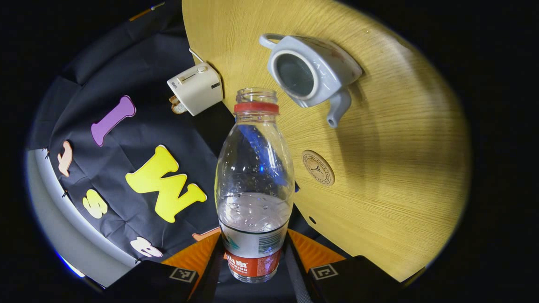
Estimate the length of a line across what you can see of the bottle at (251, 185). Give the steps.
Actual size ≈ 5.1 cm
Edges: (215, 185), (294, 185)
Size in the image = 294 - 215 = 79 px
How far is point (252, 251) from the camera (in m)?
0.09
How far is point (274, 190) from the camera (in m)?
0.09
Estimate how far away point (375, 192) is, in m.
0.16
